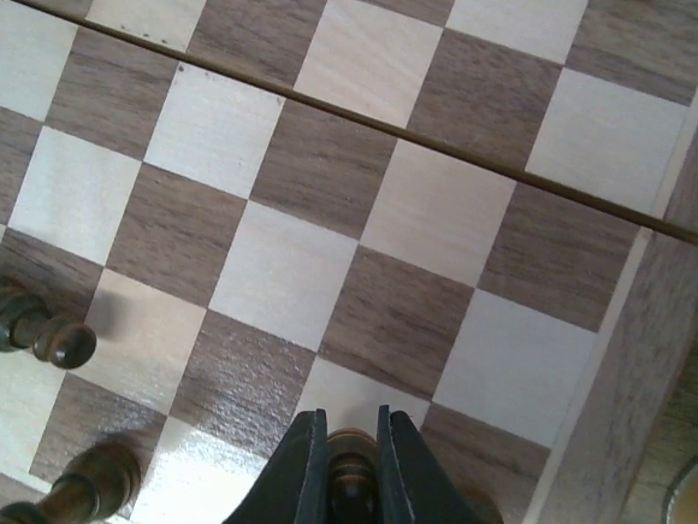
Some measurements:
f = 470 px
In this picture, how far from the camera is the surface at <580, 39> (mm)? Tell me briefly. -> 115 millimetres, roughly.
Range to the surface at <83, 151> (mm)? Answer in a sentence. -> I'd say 125 millimetres.
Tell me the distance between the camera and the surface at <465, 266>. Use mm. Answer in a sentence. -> I'd say 115 millimetres.
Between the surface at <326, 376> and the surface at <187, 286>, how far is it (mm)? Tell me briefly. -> Roughly 43 millimetres in a straight line.
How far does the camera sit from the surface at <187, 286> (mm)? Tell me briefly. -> 121 millimetres from the camera.
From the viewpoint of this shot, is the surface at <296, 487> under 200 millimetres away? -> Yep
